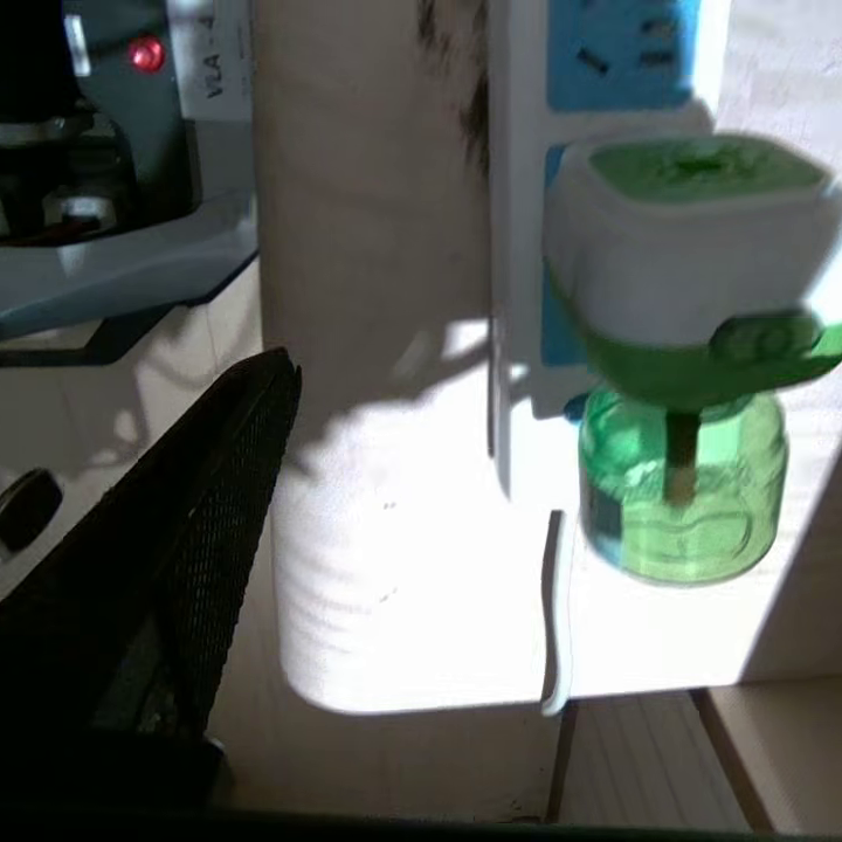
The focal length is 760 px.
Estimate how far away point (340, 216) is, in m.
0.206
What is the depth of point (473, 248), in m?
0.215
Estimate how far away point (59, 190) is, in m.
0.753
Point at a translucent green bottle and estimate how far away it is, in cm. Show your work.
Location: (676, 506)
Edge pixels: (583, 484), (781, 489)
Apparent size = √((781 − 583)² + (489 − 484)²) = 198 px
True size ≈ 4.1 cm
Depth = focal length × true size ÷ apparent size = 760 × 4.1 ÷ 198 = 15.7 cm
